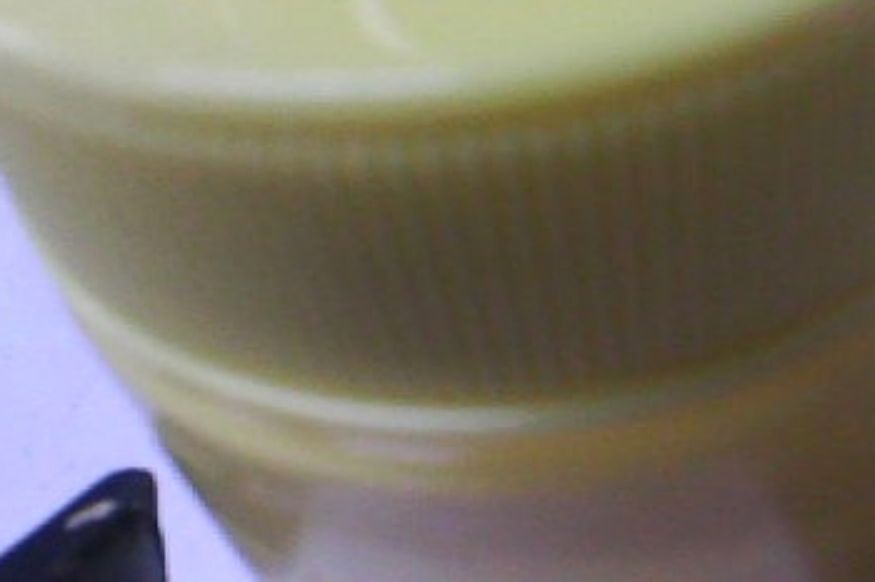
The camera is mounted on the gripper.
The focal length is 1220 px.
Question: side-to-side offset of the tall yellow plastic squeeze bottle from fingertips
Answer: Looks like 0.6 centimeters left.

